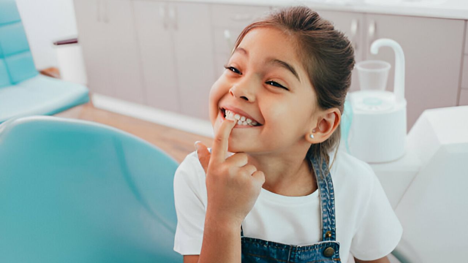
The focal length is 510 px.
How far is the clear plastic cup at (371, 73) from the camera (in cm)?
172.2
